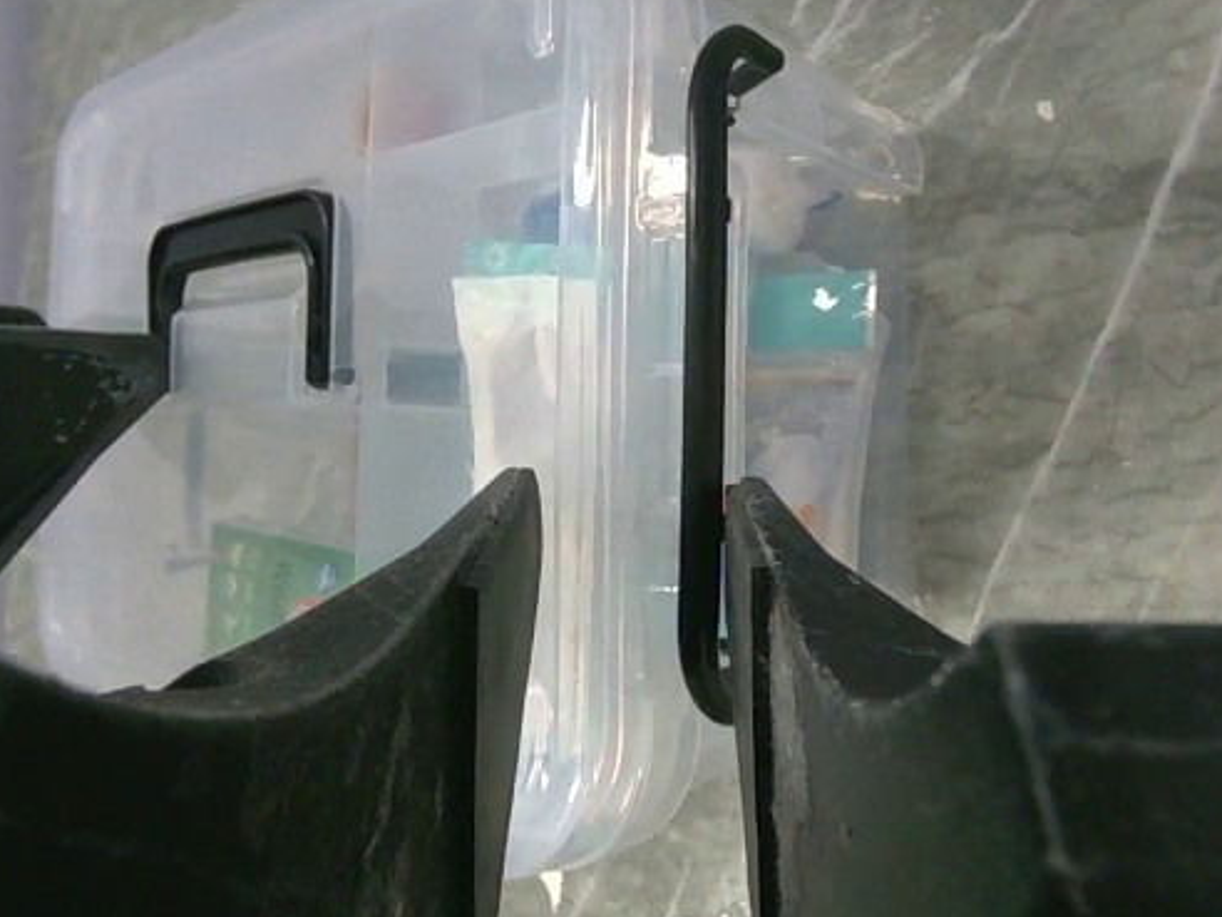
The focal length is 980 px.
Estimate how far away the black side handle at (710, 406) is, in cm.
15.2
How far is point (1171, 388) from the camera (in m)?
0.220
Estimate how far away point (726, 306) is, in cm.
14.8
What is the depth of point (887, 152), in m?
0.249
